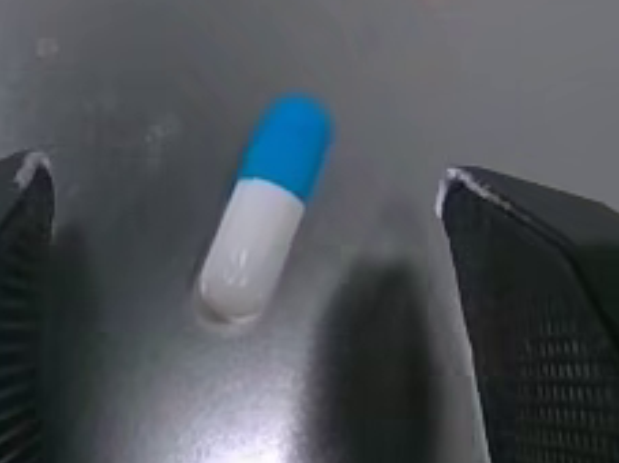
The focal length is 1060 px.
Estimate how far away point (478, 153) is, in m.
0.117
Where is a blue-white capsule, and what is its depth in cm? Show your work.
Position in the image: (284, 156)
Endpoints: (223, 320), (307, 96)
Apparent size = √((307 − 223)² + (320 − 96)²) = 239 px
True size ≈ 2.5 cm
Depth = focal length × true size ÷ apparent size = 1060 × 2.5 ÷ 239 = 11.1 cm
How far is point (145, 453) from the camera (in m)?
0.101
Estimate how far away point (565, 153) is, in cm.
11.8
